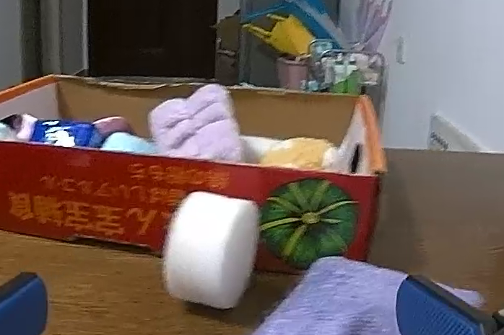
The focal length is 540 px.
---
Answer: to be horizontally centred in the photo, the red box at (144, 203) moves right.
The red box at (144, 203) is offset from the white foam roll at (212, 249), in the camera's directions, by 4.3 centimetres to the left, 1.6 centimetres up and 6.6 centimetres forward.
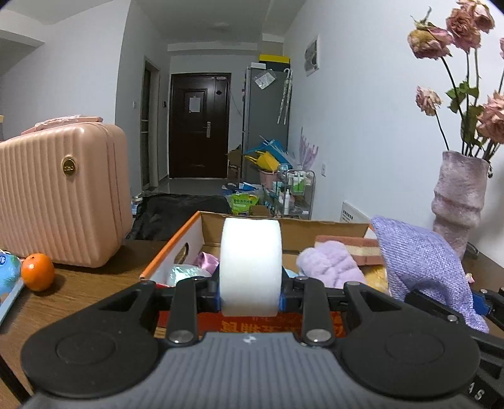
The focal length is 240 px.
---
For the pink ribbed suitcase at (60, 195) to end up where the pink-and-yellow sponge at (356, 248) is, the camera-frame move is 40.9 centimetres to the right, 6.8 centimetres down and 0.4 centimetres back.
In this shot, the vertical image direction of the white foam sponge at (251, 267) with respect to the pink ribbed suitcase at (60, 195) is down.
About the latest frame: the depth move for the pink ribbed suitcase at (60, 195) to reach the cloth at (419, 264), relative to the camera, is closer
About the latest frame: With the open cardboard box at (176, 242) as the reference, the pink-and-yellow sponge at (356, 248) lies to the right in the picture.
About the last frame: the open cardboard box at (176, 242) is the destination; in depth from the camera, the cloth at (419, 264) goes farther
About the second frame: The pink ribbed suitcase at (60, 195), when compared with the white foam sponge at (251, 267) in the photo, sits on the left.
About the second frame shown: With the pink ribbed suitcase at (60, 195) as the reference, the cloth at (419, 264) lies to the right in the picture.
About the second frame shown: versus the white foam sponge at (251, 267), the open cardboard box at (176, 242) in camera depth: farther
